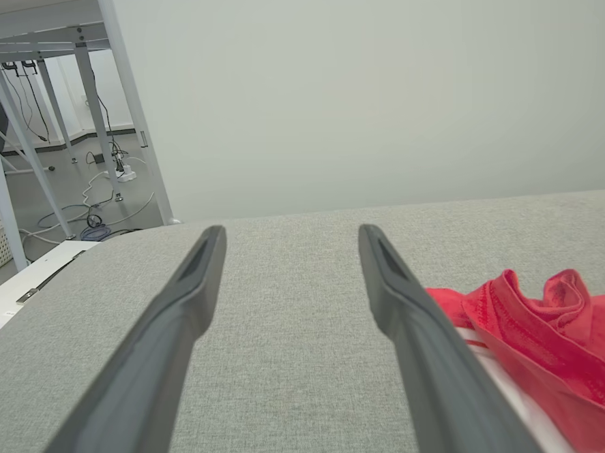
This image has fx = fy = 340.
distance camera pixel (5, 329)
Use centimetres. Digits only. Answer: 35.2
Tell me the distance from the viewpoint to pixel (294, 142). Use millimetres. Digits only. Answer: 694
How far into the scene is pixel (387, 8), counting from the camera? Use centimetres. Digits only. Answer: 57.2
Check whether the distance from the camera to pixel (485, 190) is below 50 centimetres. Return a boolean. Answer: False
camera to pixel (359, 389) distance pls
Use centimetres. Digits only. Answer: 24.6
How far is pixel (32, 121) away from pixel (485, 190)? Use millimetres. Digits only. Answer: 2945
